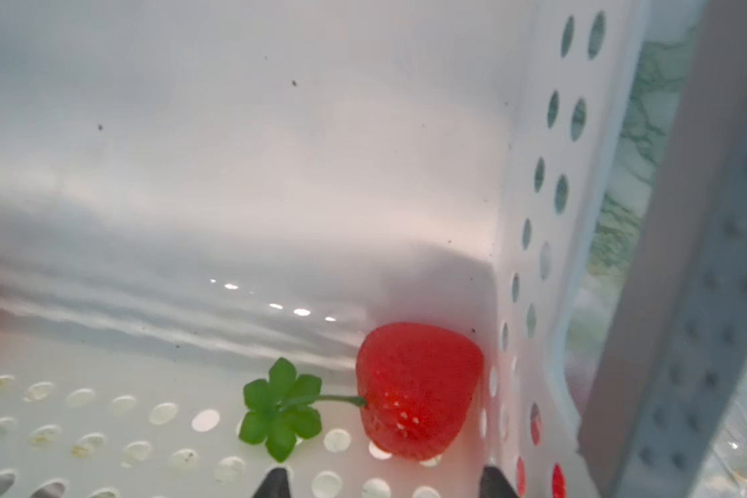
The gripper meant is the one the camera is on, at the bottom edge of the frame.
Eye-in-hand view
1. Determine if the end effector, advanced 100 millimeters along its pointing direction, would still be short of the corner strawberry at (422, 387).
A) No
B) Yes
A)
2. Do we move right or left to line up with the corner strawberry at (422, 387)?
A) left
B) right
B)
